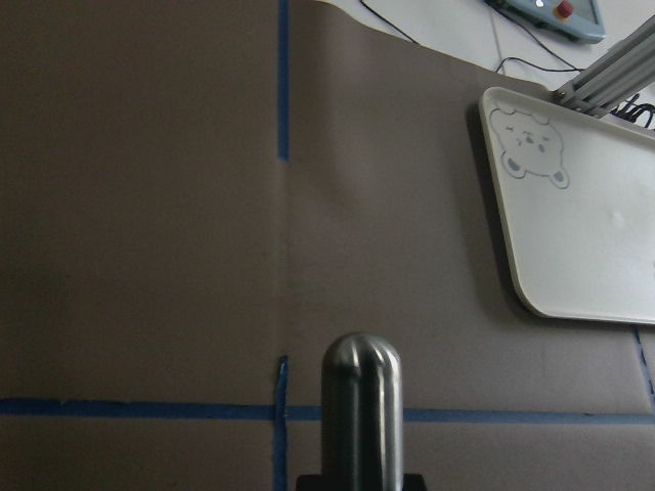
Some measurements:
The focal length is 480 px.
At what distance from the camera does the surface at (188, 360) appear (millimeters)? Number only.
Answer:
312
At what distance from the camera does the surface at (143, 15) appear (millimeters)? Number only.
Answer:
389
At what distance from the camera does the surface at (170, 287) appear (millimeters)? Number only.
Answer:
323
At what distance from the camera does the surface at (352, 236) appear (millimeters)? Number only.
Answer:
399
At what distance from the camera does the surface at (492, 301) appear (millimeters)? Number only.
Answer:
440
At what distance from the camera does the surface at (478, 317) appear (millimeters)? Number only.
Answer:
427
